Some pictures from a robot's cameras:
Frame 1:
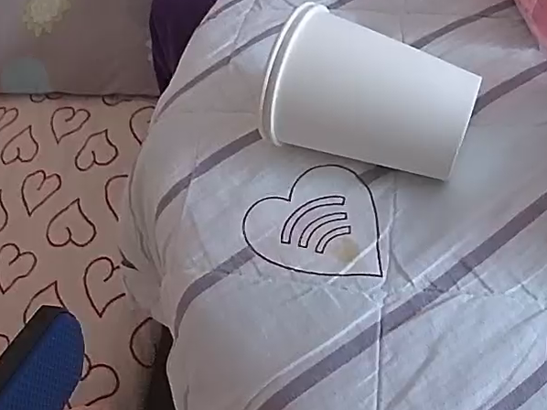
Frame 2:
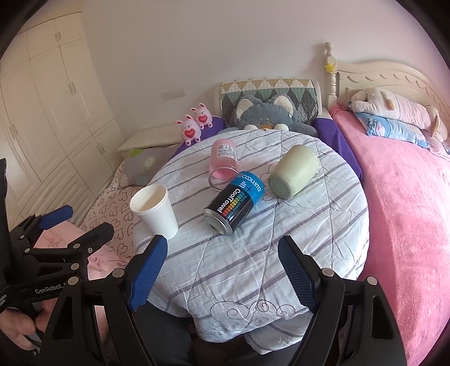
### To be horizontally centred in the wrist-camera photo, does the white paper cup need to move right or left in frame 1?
Left.

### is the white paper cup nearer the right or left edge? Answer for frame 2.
Left.

